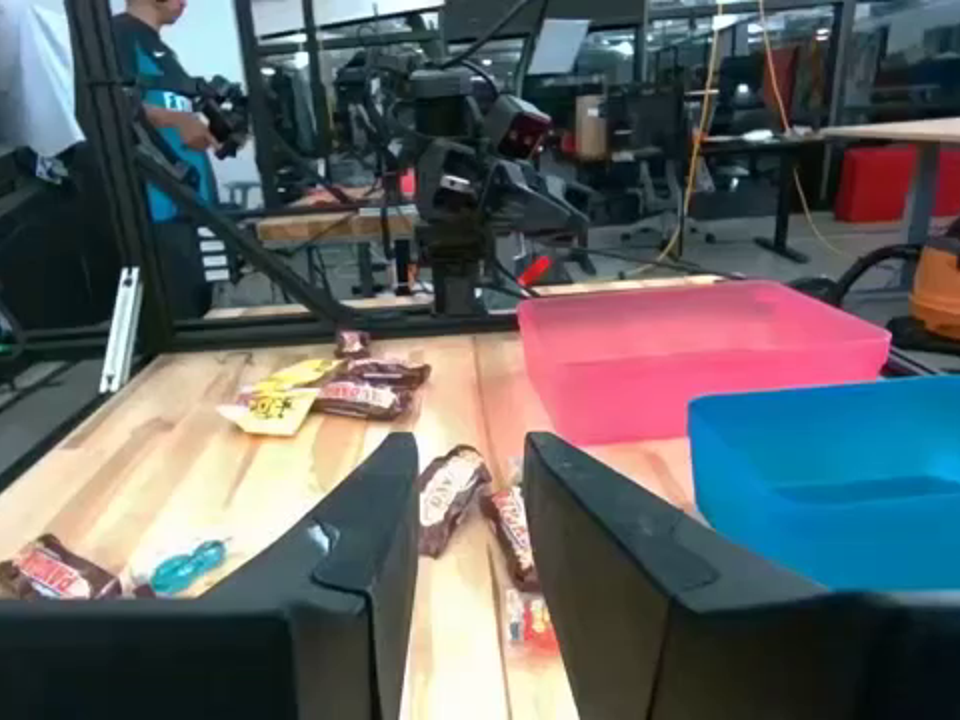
In which horizontal direction must the blue bin near 889,481 be translated to be centred in the frame?
A. right B. left
Answer: B.
Vertically in the frame, which direction is the pink bin near 693,359 from the blue bin near 889,481: down or up?
A. up B. down
Answer: A.
Does the pink bin near 693,359 appear to the left or to the right of the blue bin near 889,481 in the frame?
A. left B. right
Answer: A.
Moving forward 0.1 meters, would the gripper's fingertips stop short of the blue bin near 889,481?
A. No B. Yes
Answer: B.
